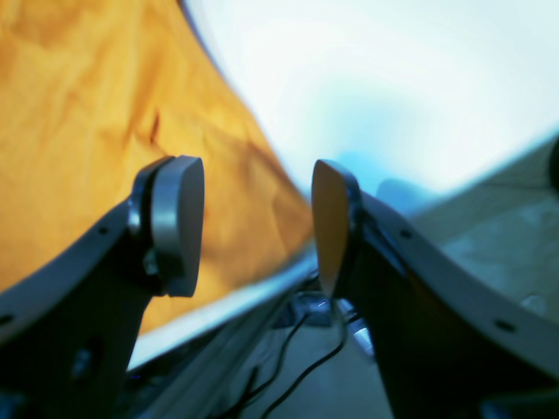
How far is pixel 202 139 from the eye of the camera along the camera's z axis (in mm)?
202

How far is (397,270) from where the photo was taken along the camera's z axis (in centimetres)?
7.2

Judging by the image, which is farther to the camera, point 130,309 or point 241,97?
point 241,97

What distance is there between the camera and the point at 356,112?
0.169 metres

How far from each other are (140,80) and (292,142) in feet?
0.363

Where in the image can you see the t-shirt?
(55, 145)

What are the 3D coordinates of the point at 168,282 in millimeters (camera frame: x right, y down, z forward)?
(-32, 21, 89)

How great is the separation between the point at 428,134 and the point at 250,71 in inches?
4.00

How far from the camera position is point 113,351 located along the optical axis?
74 mm

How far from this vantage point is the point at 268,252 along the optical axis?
20.4 centimetres

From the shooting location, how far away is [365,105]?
0.547 feet

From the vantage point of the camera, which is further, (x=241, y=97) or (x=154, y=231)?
(x=241, y=97)

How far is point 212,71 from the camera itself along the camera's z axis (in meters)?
0.192

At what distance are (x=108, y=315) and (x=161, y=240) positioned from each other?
0.021m

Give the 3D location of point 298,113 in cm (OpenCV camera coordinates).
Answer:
(1.0, -5.4, 17.9)

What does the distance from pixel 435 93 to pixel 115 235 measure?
152 mm

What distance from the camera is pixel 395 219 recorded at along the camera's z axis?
0.086m

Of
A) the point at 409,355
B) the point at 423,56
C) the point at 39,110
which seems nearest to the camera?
the point at 409,355
